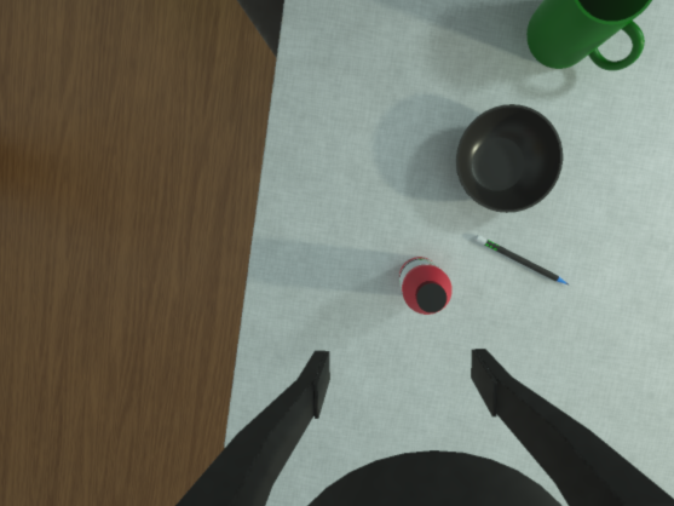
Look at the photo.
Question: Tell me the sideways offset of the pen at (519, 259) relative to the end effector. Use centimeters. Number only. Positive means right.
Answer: 16.9

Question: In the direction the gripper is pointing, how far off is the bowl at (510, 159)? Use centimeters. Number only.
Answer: 25.6

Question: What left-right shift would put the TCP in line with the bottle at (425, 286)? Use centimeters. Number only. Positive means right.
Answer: 3.4

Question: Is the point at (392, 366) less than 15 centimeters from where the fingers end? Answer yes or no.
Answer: No

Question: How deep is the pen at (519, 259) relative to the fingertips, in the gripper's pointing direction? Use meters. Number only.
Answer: 0.251

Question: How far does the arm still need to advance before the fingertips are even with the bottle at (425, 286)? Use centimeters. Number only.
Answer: 15.1

